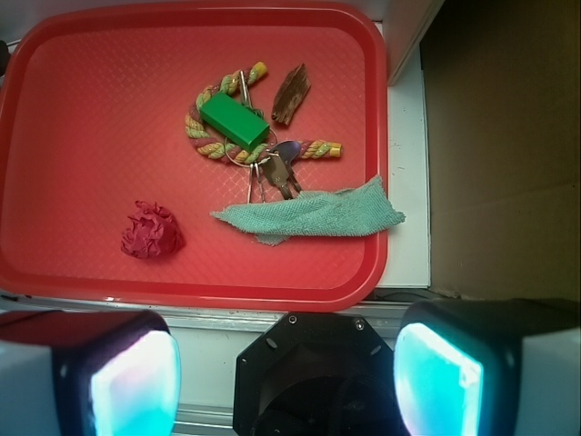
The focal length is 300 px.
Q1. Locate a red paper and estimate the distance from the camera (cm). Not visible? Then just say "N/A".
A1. <151, 230>, 25.5 centimeters

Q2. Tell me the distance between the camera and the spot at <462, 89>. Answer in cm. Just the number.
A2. 22.9

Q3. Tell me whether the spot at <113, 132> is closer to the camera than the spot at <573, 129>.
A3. no

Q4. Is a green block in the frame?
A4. yes

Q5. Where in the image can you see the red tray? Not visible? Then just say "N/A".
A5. <72, 109>

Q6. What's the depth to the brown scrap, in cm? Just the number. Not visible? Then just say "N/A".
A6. 28.8

